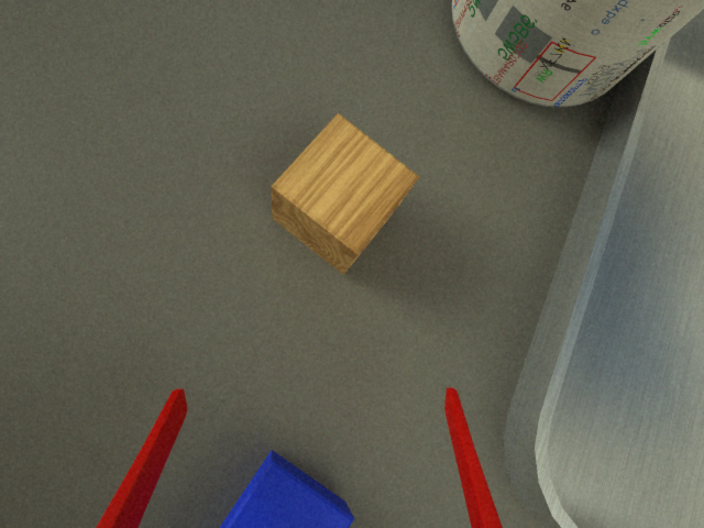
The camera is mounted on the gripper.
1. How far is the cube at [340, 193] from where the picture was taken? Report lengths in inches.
The distance from the camera to the cube at [340, 193] is 5.2 inches.
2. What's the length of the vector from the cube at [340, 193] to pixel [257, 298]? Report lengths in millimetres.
Straight-line distance, the cube at [340, 193] to pixel [257, 298]: 45 millimetres.
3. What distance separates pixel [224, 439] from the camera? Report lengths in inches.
The distance from the camera to pixel [224, 439] is 5.5 inches.
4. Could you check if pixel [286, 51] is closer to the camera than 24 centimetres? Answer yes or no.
yes
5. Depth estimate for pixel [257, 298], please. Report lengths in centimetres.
The camera is separated from pixel [257, 298] by 15.1 centimetres.
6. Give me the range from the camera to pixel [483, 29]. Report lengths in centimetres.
The distance between the lens and pixel [483, 29] is 16.4 centimetres.
